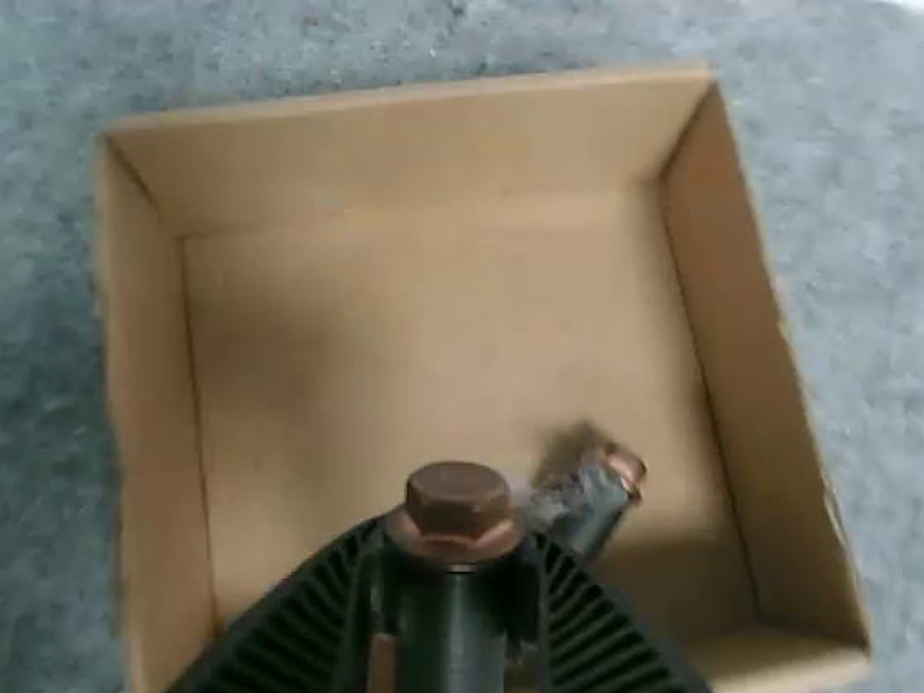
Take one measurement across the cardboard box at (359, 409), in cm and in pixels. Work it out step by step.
Physical size ≈ 16.3 cm
Endpoints: (115, 426), (796, 379)
Size in the image = √((796 - 115)² + (426 - 379)²) = 683 px
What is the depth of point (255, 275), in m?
0.230
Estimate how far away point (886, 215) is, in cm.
25.9
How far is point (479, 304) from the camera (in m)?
0.234
